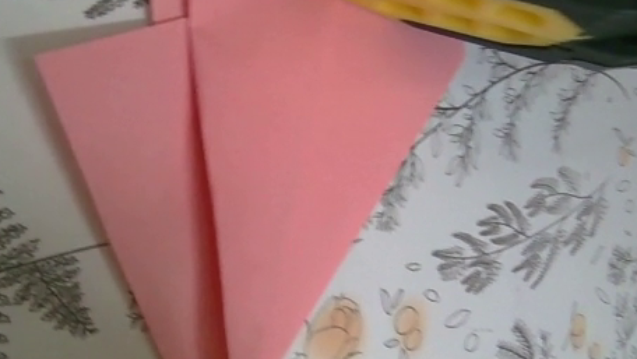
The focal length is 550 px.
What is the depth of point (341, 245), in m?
0.13
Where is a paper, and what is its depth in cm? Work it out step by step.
Location: (312, 95)
Opposite edges: (61, 52), (345, 250)
Apparent span = √((345 − 61)² + (250 − 52)²) = 346 px
Physical span ≈ 7.5 cm
Distance from the camera = focal length × physical span ÷ apparent span = 550 × 7.5 ÷ 346 = 11.9 cm
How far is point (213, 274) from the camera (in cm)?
11.2
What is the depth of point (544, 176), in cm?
18.8
